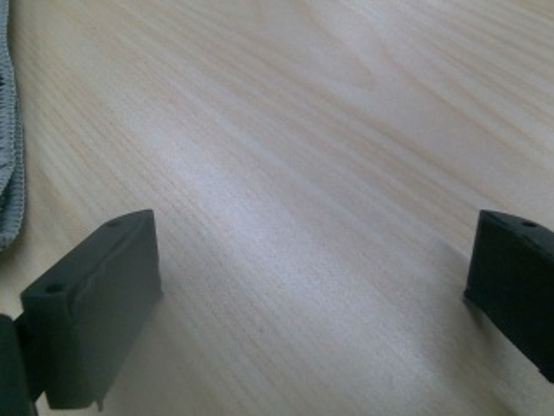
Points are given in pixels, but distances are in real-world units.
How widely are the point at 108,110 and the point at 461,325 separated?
13.1cm

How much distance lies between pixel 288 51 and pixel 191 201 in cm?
7.3

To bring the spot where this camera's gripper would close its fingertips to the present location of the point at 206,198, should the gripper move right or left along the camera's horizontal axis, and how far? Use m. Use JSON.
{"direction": "left", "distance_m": 0.031}

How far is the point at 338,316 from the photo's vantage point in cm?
9.8

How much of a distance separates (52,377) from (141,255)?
0.089 feet

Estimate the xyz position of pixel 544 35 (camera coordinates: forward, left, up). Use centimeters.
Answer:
(14.9, -10.7, 6.9)

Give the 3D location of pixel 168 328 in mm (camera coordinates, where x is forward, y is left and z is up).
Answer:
(98, 28, -31)

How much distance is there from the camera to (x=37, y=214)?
114 millimetres

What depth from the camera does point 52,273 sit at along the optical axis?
0.207 ft

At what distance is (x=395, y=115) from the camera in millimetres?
130

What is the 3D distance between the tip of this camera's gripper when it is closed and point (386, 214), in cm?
2.4

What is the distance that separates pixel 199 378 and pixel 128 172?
0.219 feet

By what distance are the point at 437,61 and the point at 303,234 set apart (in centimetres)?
8.9

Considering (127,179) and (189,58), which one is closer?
(127,179)

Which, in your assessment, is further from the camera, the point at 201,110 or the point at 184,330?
the point at 201,110

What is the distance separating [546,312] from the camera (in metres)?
0.07

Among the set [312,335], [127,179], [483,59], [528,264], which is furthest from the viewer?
[483,59]

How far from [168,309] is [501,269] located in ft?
0.26

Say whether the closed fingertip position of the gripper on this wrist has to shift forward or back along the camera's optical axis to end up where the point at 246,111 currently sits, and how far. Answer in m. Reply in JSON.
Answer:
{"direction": "forward", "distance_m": 0.020}

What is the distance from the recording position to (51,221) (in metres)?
0.11

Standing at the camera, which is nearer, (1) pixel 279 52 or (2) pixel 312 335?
(2) pixel 312 335

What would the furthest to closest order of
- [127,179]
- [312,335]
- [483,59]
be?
[483,59] > [127,179] > [312,335]

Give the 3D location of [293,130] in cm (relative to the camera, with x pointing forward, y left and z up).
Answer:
(12.8, -0.6, 2.6)

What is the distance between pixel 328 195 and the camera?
4.57 inches

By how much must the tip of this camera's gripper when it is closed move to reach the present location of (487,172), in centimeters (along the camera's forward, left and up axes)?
(0.7, -5.7, 1.8)

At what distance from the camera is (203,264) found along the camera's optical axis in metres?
0.11

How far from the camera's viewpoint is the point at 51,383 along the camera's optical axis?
0.06m
